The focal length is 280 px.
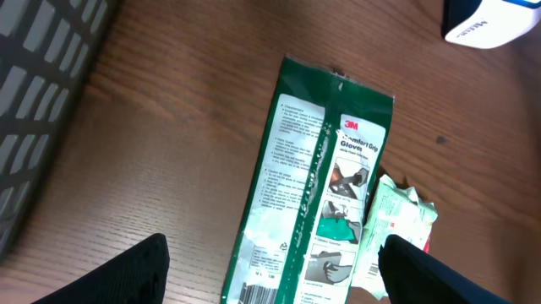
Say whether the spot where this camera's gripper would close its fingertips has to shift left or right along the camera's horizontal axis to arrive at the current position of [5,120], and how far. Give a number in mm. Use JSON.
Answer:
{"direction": "left", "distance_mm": 139}

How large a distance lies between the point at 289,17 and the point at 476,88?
0.886 ft

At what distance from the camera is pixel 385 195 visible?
1.003 ft

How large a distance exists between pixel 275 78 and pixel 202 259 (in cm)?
20.2

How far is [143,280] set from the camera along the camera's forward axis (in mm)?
79

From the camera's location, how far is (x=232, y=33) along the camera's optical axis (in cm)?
28.0

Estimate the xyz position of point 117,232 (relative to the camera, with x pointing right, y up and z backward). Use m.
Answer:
(-0.146, -0.075, -0.256)

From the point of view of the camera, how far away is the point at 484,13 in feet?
0.978

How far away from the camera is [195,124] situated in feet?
0.893

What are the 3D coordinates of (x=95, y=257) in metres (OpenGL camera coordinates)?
(-0.165, -0.097, -0.252)

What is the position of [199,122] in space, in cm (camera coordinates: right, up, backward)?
(-7.3, 3.0, -27.3)

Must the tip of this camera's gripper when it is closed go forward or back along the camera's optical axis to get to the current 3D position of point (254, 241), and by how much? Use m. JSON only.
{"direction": "forward", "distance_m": 0.183}

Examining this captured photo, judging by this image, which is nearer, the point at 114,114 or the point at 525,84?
the point at 114,114

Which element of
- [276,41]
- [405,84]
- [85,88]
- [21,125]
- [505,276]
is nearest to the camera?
[21,125]

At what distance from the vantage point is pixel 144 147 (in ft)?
0.856

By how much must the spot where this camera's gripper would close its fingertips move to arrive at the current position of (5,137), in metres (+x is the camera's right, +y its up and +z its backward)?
(-0.145, 0.042, -0.053)

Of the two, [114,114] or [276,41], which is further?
[276,41]

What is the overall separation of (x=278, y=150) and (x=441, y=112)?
22.6 cm

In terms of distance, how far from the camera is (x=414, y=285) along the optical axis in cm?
7.4

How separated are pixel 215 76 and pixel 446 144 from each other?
0.300 meters

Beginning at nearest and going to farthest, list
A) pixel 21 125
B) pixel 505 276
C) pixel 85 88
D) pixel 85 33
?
pixel 21 125
pixel 85 33
pixel 85 88
pixel 505 276

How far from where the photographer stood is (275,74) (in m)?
0.293

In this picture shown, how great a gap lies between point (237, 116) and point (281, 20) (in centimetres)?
11.5

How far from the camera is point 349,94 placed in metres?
0.298

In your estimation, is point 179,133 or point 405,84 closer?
point 179,133

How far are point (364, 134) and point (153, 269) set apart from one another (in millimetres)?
255

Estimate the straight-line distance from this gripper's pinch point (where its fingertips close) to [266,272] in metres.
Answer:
0.204
